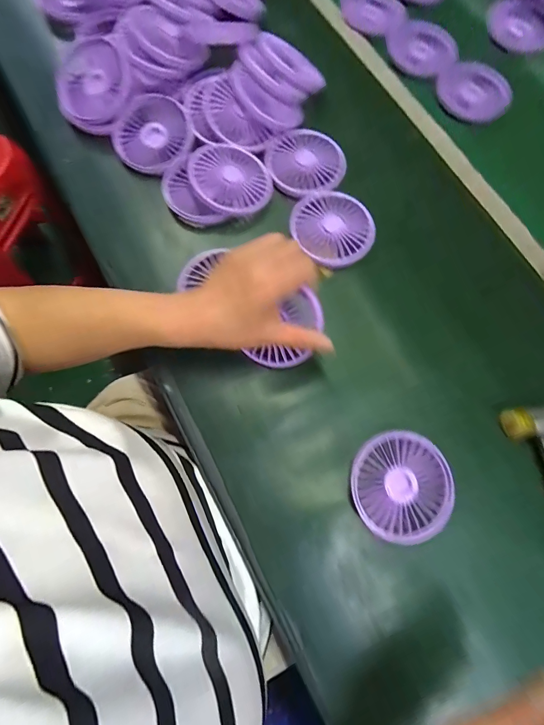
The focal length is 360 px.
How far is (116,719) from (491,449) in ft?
1.197

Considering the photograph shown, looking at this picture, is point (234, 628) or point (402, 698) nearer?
point (234, 628)

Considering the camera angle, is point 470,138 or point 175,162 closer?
point 175,162

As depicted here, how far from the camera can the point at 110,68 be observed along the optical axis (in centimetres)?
41.2

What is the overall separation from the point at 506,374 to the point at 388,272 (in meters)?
0.180

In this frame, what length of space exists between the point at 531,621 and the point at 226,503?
0.937 feet

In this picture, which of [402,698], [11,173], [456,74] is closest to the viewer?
[402,698]

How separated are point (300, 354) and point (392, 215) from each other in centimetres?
24.7

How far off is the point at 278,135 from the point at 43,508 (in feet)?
1.412

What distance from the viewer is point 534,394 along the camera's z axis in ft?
1.195

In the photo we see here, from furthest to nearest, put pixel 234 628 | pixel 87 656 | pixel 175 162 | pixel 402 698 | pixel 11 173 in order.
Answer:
pixel 11 173 > pixel 175 162 > pixel 402 698 > pixel 234 628 > pixel 87 656

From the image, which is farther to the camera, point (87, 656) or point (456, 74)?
point (456, 74)

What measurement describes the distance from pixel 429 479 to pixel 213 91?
46.2 centimetres

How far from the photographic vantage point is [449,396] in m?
0.386

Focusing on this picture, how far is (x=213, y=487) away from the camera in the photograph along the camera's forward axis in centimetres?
33.3

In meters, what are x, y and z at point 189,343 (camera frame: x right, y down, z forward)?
(-0.072, -0.016, 0.314)

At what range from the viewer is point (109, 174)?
1.449 ft

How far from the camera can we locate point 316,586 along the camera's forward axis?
0.983 ft

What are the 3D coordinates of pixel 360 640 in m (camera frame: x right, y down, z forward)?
(0.077, 0.242, 0.315)

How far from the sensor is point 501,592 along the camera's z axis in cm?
33.1

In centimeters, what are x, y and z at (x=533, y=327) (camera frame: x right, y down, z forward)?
(26.3, -3.5, 36.2)

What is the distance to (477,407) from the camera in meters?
0.379

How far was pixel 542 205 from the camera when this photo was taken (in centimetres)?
51.7
